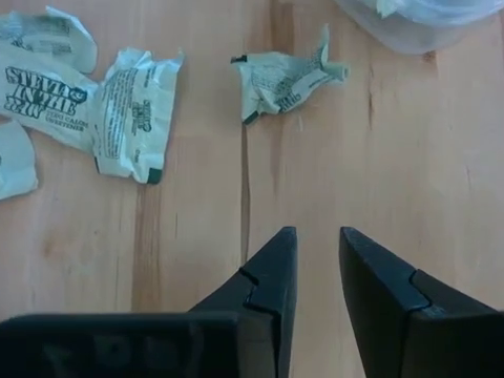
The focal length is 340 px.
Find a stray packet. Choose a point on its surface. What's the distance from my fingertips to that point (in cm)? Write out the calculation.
Where the fingertips would meet: at (325, 246), depth ≈ 10.9 cm
Stray packet: at (281, 78), depth ≈ 14.0 cm
Ahead = object depth - fingertip depth = 14.0 - 10.9 = 3.1 cm
Right of the fingertips ≈ -1.5 cm
Down from the fingertips ≈ -6.4 cm
Distance = sqrt(ahead^2 + right^2 + down^2) = sqrt(3.1^2 + (-1.5)^2 + (-6.4)^2) = 7.3 cm
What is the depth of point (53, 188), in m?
0.140
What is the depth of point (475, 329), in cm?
4.4
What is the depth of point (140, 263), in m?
0.136
